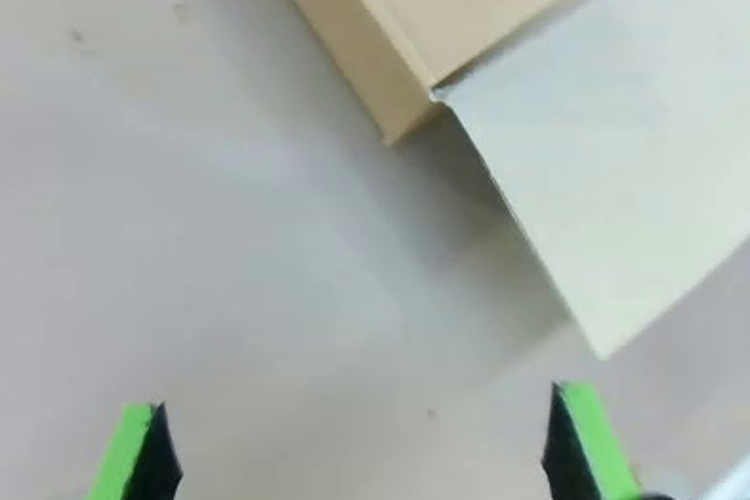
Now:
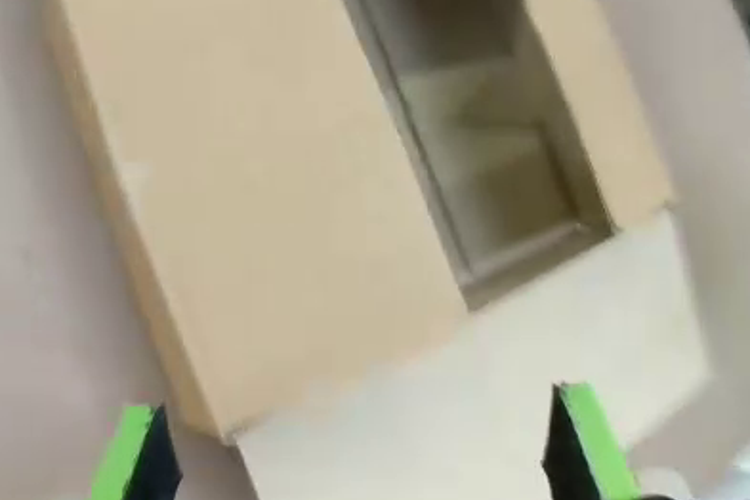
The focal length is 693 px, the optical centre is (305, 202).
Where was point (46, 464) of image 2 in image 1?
[248, 229]
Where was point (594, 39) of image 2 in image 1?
out of view
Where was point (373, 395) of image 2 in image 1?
[596, 37]
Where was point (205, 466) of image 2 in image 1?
[428, 197]
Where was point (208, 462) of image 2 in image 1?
[432, 192]
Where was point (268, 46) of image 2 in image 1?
out of view
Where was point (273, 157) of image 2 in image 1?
out of view
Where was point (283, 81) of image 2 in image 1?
out of view
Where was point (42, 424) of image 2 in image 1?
[236, 184]
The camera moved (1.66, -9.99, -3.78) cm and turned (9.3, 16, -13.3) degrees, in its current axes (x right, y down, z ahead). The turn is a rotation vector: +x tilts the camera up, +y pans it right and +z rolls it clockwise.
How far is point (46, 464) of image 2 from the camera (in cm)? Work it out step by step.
Match in image 1: (248, 229)
Lens distortion: too large to triangulate
Depth ≈ 35.9 cm
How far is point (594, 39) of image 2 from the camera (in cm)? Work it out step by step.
Match in image 1: out of view, so can't triangulate
Depth ≈ 43.0 cm
